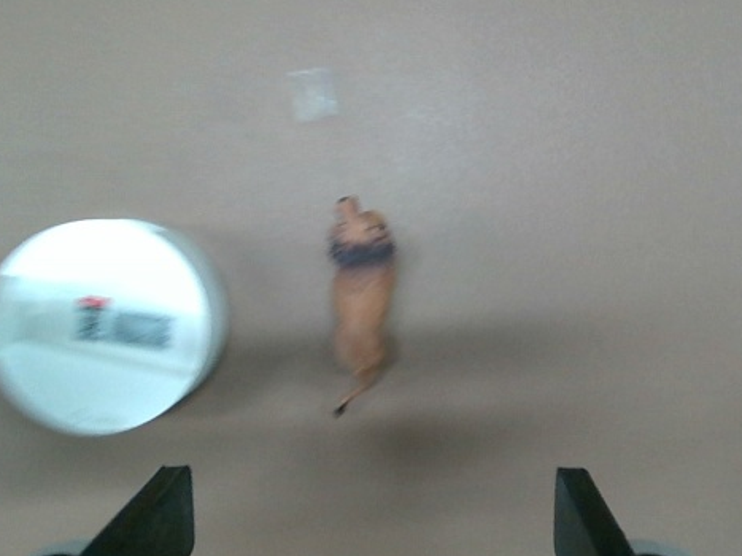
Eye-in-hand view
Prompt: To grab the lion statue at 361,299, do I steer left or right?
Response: Left, that's it.

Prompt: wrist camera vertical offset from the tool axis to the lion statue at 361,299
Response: The lion statue at 361,299 is 0.023 m up.

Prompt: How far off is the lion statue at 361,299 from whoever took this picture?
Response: The lion statue at 361,299 sits about 0.316 m away.

